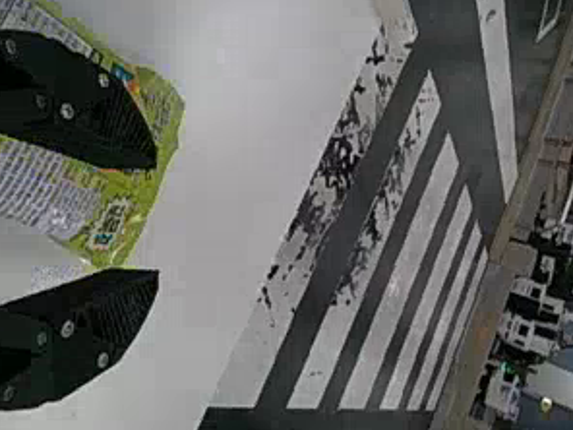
Operator: Give me the depth of the spot at (331,357). Tell me briefly.
Robot: 2.63m.
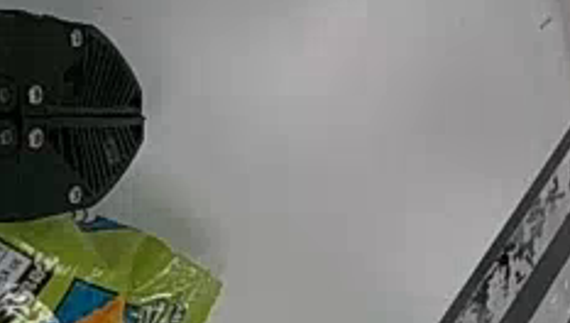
Operator: Give me the depth of the spot at (431,282). Tell me briefly.
Robot: 0.44m.
